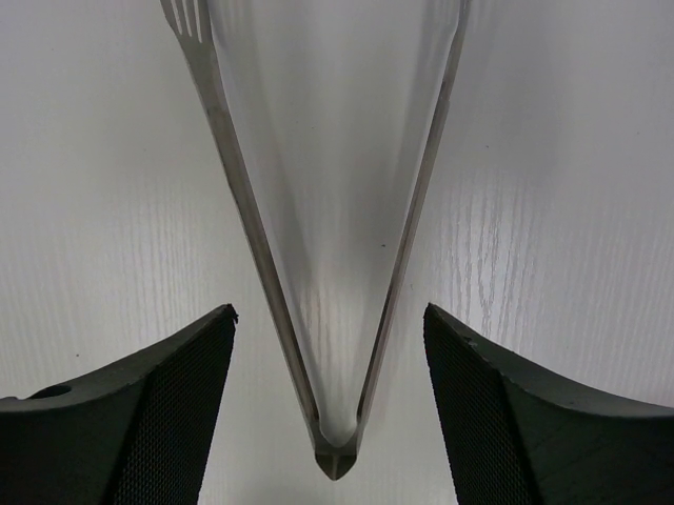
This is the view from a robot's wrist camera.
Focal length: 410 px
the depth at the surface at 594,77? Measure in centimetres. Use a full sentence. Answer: In this image, the depth of the surface at 594,77 is roughly 17.8 centimetres.
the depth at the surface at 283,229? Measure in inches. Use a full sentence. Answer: The surface at 283,229 appears at a camera distance of 8.0 inches.
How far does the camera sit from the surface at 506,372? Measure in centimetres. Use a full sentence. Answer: In this image, the depth of the surface at 506,372 is roughly 8.7 centimetres.
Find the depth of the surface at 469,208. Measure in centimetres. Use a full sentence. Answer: The surface at 469,208 sits 19.4 centimetres from the camera.
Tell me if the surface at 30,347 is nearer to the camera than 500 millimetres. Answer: yes
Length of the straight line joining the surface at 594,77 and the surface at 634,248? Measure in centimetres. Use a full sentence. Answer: The surface at 594,77 and the surface at 634,248 are 8.0 centimetres apart.
